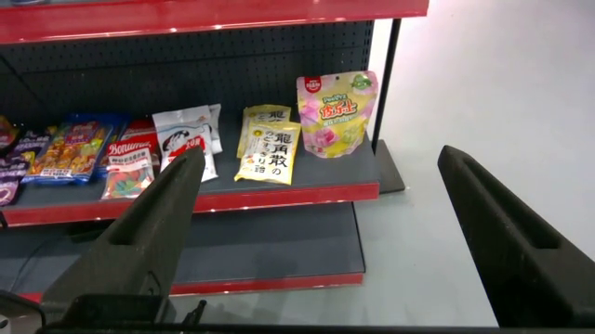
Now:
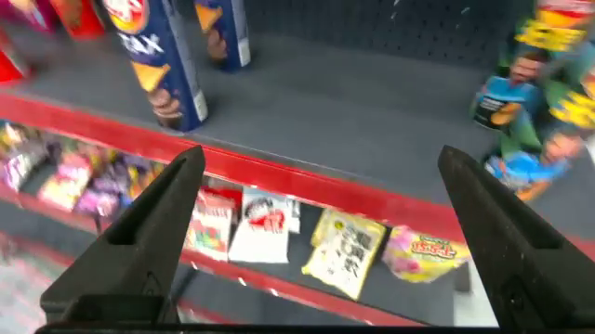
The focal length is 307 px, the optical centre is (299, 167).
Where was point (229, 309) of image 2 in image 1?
[188, 277]
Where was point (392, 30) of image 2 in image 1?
out of view
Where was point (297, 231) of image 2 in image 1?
[220, 150]
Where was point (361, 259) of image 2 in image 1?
[285, 151]
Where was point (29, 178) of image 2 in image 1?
out of view
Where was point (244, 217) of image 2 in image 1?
[164, 152]
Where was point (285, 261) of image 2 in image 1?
[215, 176]
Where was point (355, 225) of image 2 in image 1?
[273, 130]
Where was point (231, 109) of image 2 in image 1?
out of view
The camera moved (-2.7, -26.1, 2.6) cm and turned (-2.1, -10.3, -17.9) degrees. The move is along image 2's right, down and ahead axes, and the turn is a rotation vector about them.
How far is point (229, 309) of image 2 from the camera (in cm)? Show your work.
Match in image 1: (188, 277)
Lens distortion: small
Corrected for the turn = (188, 277) rotated by (2.1, 10.3, 17.9) degrees = (223, 231)
Parallax in y = 231 - 309 = -78 px
Pixels from centre = 231 - 167 = 64 px
Depth = (focal length * move down - pixels from centre * move ahead) / parallax = (307 * (-26.1) - 64 * 2.6) / (-78) = (-8012.7 - 166.4) / (-78) = -8179.1 / (-78) = 104.9 cm
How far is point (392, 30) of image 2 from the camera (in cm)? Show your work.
Match in image 1: out of view, so can't triangulate
Depth by eye: about 50.8 cm
